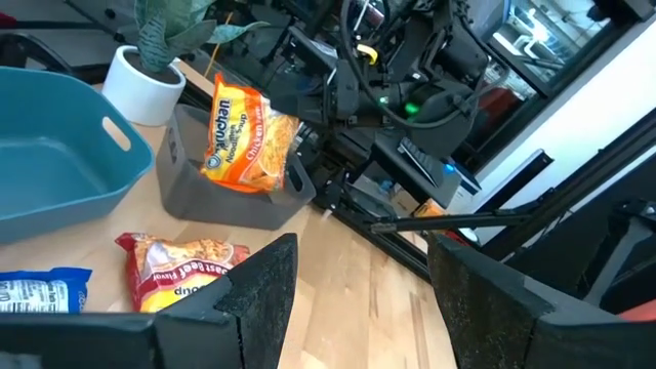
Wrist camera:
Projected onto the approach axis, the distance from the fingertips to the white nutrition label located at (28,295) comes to 90 millimeters.
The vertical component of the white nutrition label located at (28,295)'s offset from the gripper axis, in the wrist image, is 92 millimeters down.
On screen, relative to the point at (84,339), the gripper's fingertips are higher.
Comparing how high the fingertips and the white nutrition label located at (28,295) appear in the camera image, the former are higher.
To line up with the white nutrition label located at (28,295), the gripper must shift left.
